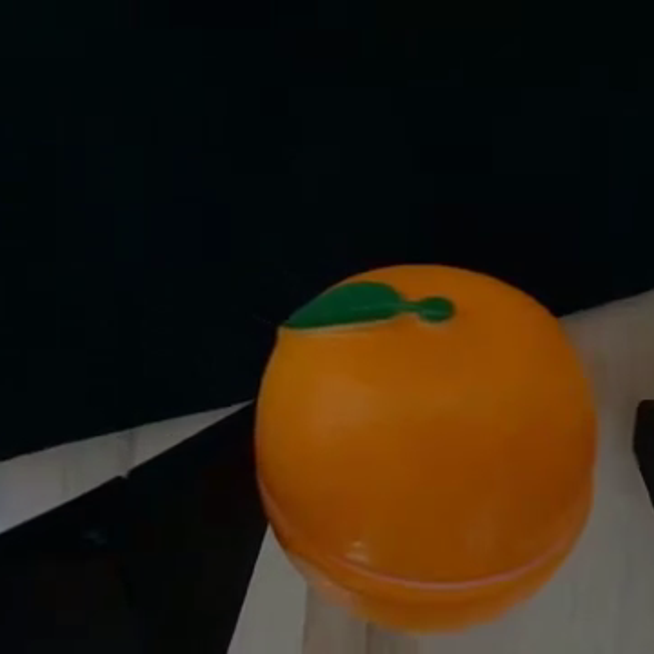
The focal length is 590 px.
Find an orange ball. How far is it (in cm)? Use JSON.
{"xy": [427, 411], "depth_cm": 8.0}
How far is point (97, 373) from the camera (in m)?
0.123
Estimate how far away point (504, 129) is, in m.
0.106
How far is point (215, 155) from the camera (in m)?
0.112
